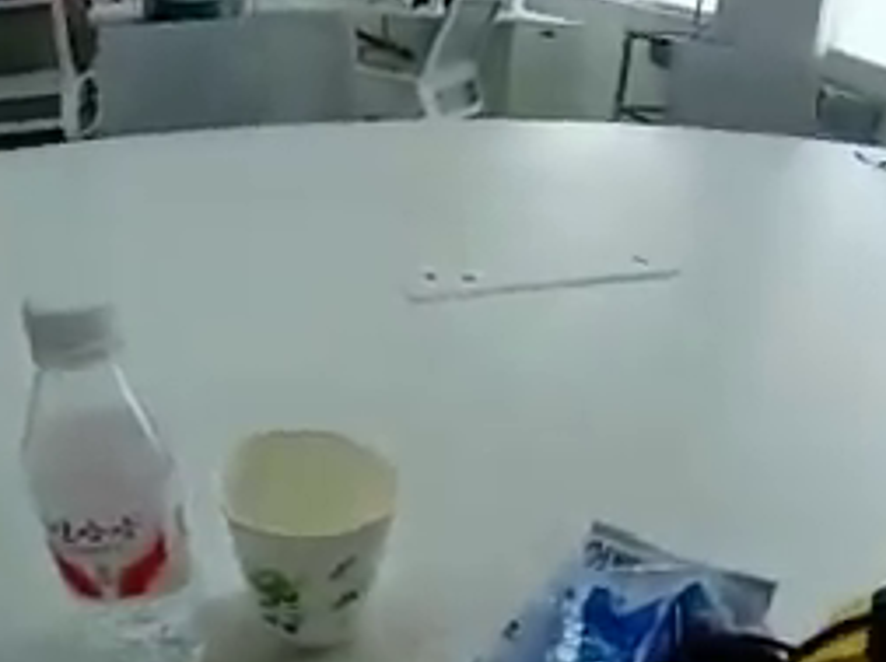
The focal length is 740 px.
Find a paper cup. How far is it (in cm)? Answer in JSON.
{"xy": [306, 499], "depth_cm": 30.9}
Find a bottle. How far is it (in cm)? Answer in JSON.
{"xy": [96, 464], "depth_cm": 21.4}
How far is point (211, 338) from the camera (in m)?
0.52
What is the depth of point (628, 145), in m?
1.19
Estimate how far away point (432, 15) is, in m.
3.05
